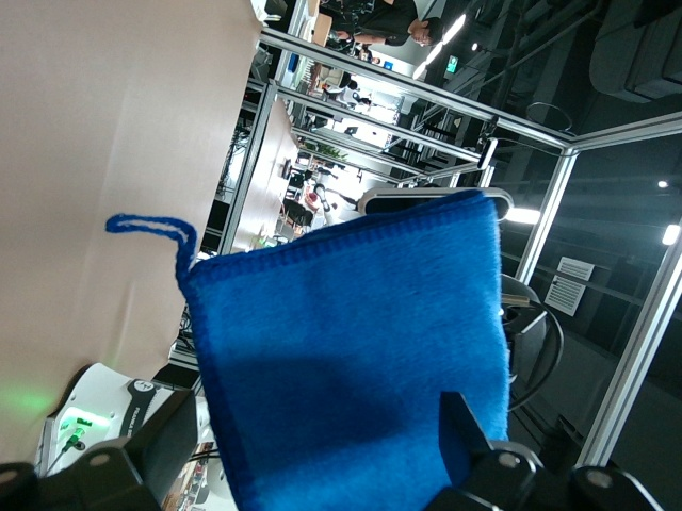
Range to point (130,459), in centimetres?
11.4cm.
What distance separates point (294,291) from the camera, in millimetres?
153mm.
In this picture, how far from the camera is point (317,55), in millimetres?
1308mm.
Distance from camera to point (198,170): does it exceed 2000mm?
No.
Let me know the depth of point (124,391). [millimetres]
797mm.
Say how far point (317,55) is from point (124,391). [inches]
43.1in.
